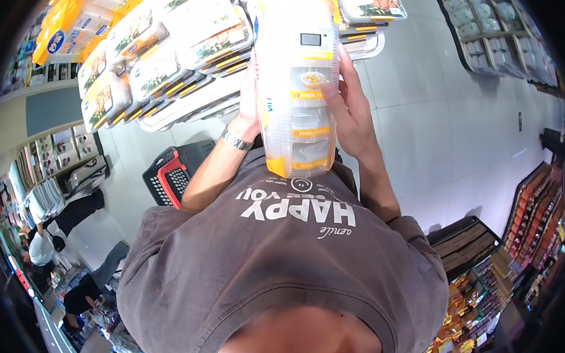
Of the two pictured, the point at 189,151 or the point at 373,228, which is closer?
the point at 373,228

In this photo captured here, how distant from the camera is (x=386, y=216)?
34.5cm

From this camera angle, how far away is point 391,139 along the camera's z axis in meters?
1.44

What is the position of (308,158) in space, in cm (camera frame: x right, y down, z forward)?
(3.6, -2.5, 27.0)

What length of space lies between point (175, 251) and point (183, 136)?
1.63 metres

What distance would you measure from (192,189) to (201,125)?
4.270ft

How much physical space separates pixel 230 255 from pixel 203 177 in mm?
218

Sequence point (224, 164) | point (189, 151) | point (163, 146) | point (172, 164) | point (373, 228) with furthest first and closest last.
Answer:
1. point (163, 146)
2. point (189, 151)
3. point (172, 164)
4. point (224, 164)
5. point (373, 228)

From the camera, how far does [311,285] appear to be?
154 millimetres

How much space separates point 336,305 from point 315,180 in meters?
0.21

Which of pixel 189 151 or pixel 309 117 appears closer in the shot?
pixel 309 117

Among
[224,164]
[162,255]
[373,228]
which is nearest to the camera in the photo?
[162,255]

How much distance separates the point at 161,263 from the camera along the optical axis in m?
0.17

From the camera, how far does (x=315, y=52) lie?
0.19 m

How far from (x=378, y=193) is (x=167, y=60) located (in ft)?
1.85

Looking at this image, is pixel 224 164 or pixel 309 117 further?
pixel 224 164

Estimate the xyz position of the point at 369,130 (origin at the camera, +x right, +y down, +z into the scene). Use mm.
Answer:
(118, -64, 241)

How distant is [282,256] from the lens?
16.4 cm

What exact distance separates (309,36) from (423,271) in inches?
12.40

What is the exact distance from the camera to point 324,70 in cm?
20.9

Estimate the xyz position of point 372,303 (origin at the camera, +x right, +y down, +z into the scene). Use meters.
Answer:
(0.081, 0.112, 0.132)

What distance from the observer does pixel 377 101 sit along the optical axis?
1.35 metres

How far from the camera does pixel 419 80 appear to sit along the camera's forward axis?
126.8 centimetres
